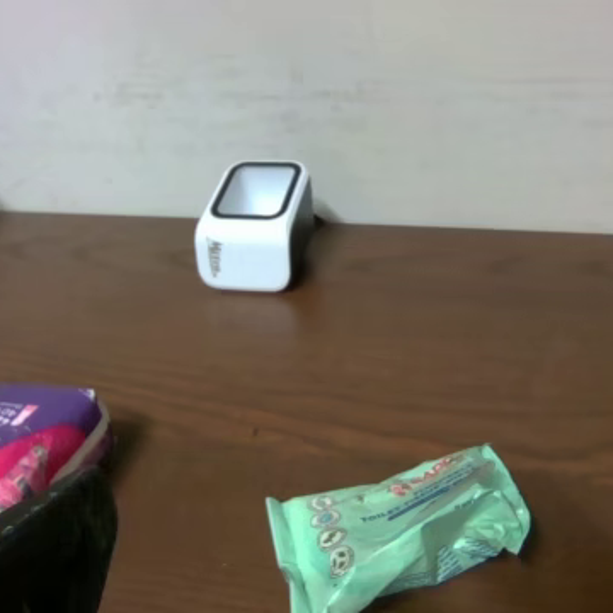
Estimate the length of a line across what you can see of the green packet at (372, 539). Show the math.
Real span ≈ 11.6 cm
Edge pixels: (278, 563), (523, 503)
Apparent span = √((523 − 278)² + (563 − 503)²) = 252 px
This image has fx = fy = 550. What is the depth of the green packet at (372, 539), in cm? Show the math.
Depth = focal length × real span ÷ apparent span = 550 × 11.6 ÷ 252 = 25.3 cm
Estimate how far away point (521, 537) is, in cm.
24.8
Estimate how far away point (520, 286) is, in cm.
49.3
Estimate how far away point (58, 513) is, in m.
0.079
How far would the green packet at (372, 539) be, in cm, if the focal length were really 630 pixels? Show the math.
Depth = focal length × real span ÷ apparent span = 630 × 11.6 ÷ 252 = 29.0 cm
